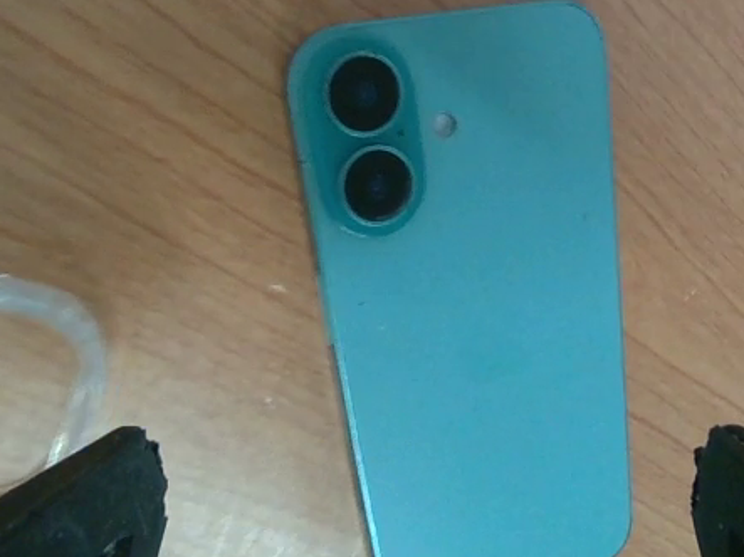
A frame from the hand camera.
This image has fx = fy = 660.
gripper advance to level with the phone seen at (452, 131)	0.060 m.
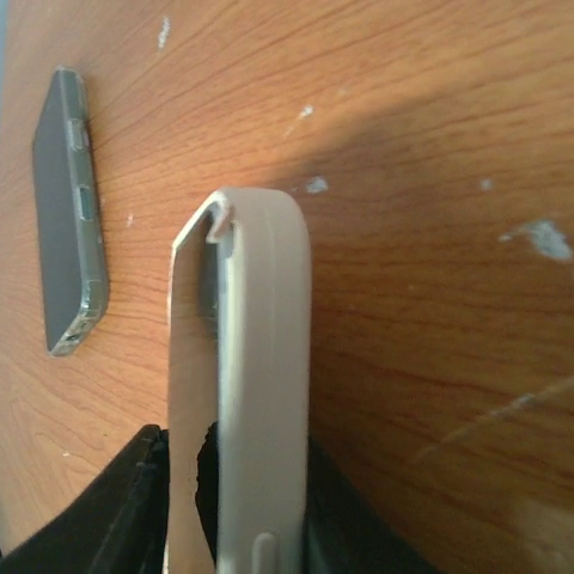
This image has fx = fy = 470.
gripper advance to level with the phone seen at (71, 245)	0.130 m.
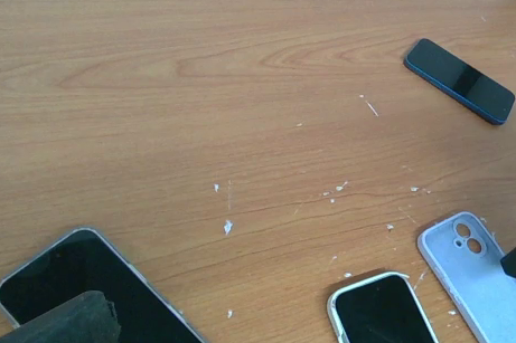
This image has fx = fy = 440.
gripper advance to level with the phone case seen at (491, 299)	0.236 m.
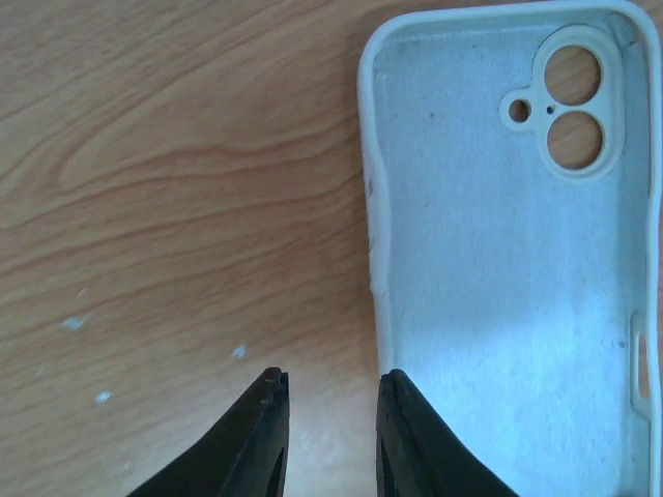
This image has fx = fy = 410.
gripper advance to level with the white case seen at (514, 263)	0.032 m.
